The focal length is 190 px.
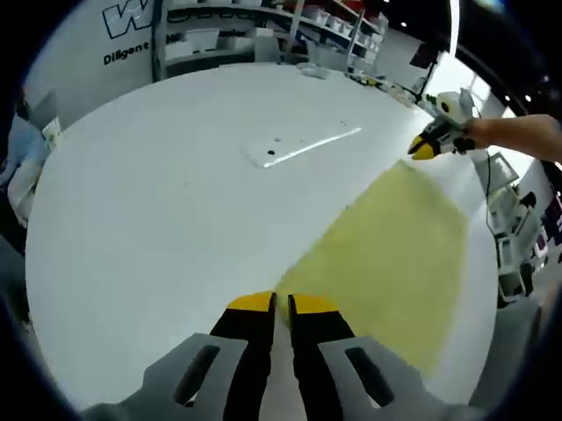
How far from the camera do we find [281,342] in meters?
0.119

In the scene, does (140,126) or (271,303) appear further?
(140,126)

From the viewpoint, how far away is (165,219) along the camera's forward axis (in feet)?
0.533

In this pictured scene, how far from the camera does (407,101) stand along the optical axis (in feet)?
3.174

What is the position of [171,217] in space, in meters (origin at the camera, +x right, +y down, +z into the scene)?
(-0.115, 0.007, 0.166)

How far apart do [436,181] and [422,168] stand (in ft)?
0.163

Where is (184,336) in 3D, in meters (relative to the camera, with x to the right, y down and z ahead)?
(-0.079, 0.100, 0.106)

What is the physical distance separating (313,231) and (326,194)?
58 millimetres

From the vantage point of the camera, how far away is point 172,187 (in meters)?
0.187

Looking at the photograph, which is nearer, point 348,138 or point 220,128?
point 220,128

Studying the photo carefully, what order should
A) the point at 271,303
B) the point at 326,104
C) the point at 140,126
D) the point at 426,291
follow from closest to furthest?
the point at 271,303
the point at 426,291
the point at 140,126
the point at 326,104

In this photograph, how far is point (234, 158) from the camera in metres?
0.233

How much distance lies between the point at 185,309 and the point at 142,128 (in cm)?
32.2

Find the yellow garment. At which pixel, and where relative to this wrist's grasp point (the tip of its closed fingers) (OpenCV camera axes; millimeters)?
[386, 263], offset (117, 9, 56)

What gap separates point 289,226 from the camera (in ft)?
0.616

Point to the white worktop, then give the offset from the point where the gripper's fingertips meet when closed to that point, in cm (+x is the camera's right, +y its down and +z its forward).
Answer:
[158,202], offset (-13.6, -5.9, 4.7)

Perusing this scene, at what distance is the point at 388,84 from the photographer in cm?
94.8

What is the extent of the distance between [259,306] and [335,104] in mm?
527

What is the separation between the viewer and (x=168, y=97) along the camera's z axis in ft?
1.104
